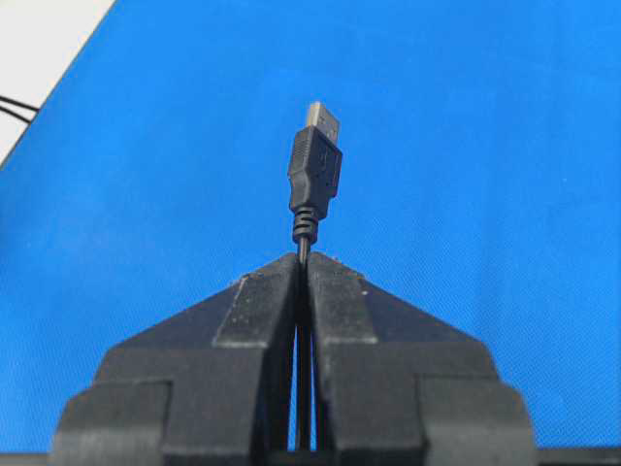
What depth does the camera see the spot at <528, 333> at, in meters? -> 0.255 m
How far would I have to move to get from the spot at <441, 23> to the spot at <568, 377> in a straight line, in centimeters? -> 21.6 cm
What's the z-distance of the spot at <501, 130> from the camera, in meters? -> 0.317 m
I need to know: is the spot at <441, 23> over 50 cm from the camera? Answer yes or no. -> No
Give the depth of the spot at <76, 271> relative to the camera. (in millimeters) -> 276 mm
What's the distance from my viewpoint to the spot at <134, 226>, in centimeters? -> 28.9 cm
